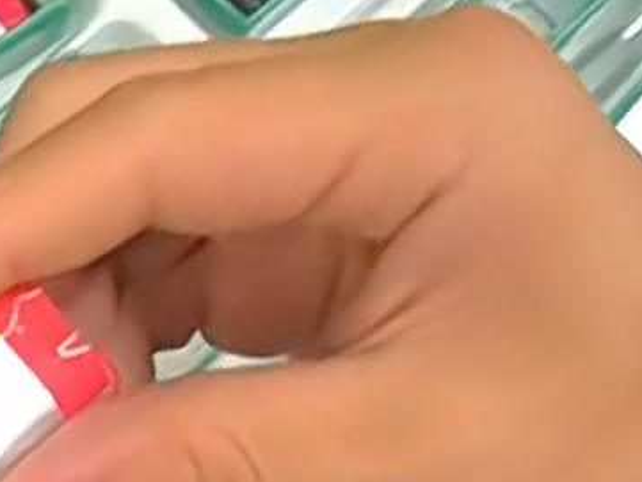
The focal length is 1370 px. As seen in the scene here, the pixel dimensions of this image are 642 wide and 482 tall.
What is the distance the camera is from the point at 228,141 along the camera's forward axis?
0.159 meters

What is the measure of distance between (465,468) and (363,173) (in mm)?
37

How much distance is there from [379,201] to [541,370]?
2.8cm

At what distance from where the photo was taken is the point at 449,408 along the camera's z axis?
0.165 meters

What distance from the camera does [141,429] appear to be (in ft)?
0.522

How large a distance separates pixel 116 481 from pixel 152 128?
4.1 cm

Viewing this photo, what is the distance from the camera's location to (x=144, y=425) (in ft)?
0.523

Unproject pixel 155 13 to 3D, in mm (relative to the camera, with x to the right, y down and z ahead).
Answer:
(-44, -60, 361)

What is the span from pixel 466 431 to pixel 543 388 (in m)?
0.010

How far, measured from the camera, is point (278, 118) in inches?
6.31

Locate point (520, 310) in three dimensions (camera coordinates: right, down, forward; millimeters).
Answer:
(24, 8, 165)

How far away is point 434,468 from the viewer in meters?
0.165

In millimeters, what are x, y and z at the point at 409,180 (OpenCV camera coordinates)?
(10, -7, 161)

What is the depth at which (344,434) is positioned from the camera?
0.164 m

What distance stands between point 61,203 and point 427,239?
1.72 inches

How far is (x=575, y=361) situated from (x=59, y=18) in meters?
0.231

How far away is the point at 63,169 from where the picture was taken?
156 millimetres

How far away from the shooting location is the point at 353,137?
161 mm
